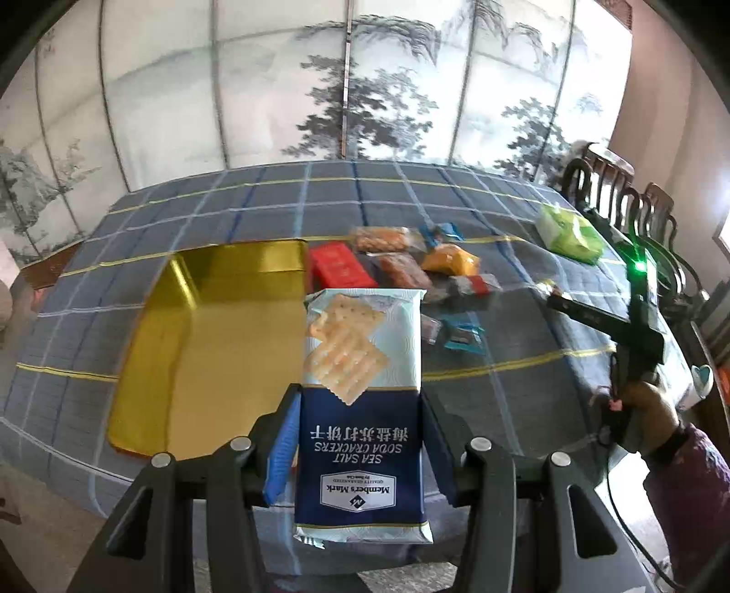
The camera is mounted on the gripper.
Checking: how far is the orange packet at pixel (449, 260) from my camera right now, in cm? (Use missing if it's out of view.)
33.0
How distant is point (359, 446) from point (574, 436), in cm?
26.4
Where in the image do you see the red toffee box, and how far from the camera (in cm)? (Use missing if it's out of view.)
(337, 269), 32.4cm
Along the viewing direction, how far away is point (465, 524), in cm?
16.4
